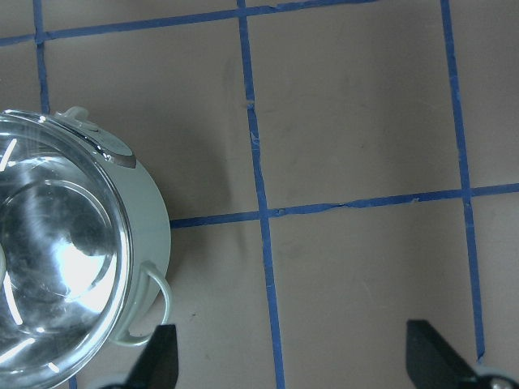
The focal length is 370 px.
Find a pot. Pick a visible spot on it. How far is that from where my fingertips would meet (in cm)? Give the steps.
Where the fingertips would meet: pixel (289, 333), depth: about 16.0 cm
Pot: pixel (150, 235), depth: about 34.9 cm
Ahead = object depth - fingertip depth = 34.9 - 16.0 = 18.9 cm
Right of the fingertips: about -11.7 cm
Down from the fingertips: about -2.0 cm
Straight-line distance = sqrt(ahead^2 + right^2 + down^2) = sqrt(18.9^2 + (-11.7)^2 + (-2.0)^2) = 22.3 cm
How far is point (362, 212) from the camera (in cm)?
43.1
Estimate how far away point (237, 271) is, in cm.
43.4
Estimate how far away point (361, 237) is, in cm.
43.1
